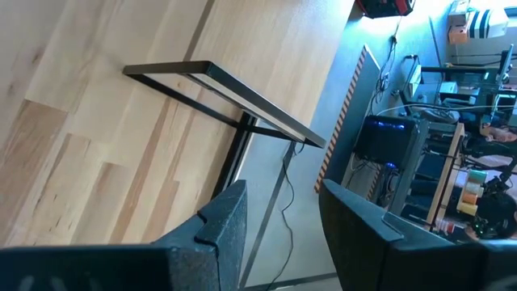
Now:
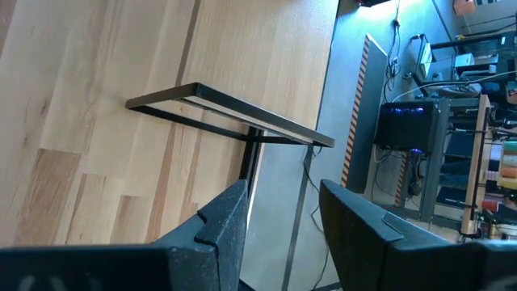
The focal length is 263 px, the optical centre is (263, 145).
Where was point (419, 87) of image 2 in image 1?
[404, 105]
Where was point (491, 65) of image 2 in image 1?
[471, 97]
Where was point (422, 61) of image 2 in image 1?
[411, 81]
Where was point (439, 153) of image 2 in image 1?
[411, 170]
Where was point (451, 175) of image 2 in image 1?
[416, 194]
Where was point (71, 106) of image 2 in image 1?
[65, 61]
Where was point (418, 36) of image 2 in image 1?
[412, 57]
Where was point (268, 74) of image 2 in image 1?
[275, 66]
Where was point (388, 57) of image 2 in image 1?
[381, 71]
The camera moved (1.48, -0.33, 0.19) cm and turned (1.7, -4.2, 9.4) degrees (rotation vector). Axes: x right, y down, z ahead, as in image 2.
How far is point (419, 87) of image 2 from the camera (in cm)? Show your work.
In image 1: (404, 105)
Lens distortion: small
Corrected for the turn = (404, 105) rotated by (-1.7, 4.2, -9.4) degrees = (421, 87)
Disparity in x = 421 - 419 = 2 px, too small to triangulate
Depth: about 324.2 cm
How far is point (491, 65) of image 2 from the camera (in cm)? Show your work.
In image 1: (471, 97)
Lens distortion: small
Corrected for the turn = (471, 97) rotated by (-1.7, 4.2, -9.4) degrees = (492, 66)
Disparity in x = 492 - 491 = 1 px, too small to triangulate
Depth: about 292.7 cm
